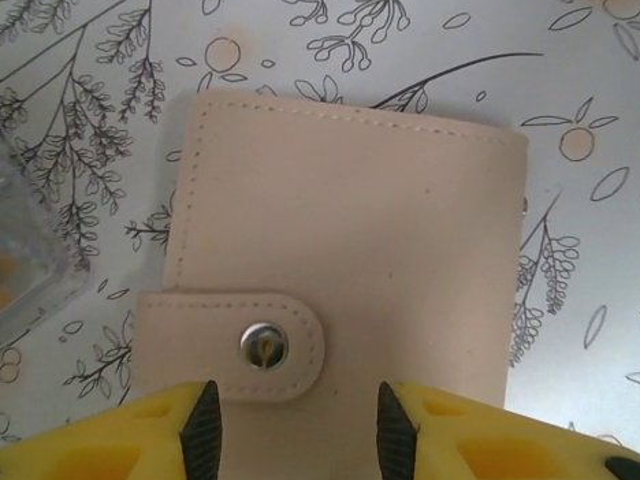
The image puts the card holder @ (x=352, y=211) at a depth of 11.9 centimeters.
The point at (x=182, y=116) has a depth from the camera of 13.1 centimeters.
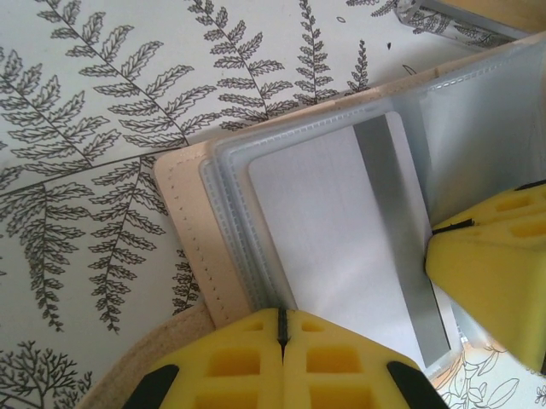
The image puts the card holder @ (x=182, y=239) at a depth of 8.8 centimeters.
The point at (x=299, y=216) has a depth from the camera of 9.5 centimeters.
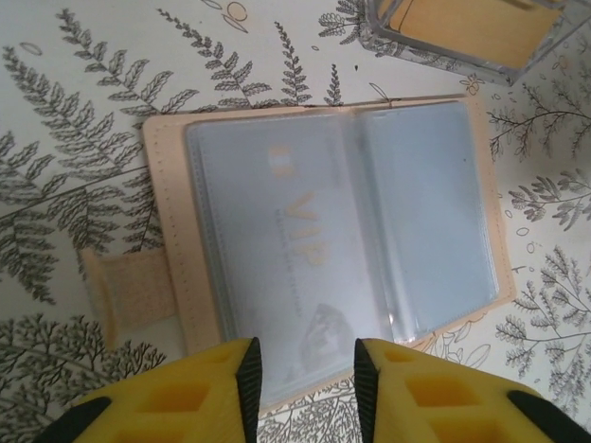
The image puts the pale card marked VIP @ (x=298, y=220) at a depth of 13.2 centimeters.
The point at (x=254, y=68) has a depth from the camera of 13.7 centimeters.
